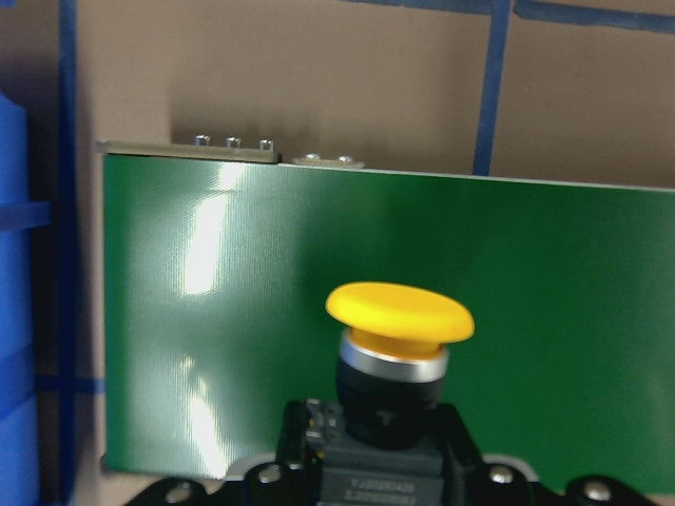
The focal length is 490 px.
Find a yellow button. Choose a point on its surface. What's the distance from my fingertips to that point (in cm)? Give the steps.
Where the fingertips would meet: pixel (378, 430), depth ≈ 16.0 cm
Yellow button: pixel (399, 320), depth ≈ 13.5 cm
Forward = object depth - fingertip depth = 13.5 - 16.0 = -2.5 cm
Right of the fingertips ≈ 0.4 cm
Down from the fingertips ≈ -3.9 cm
Total distance = sqrt(forward^2 + right^2 + down^2) = sqrt((-2.5)^2 + 0.4^2 + (-3.9)^2) = 4.6 cm
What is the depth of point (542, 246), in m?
0.228
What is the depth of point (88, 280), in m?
0.293
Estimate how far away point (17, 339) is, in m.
0.277
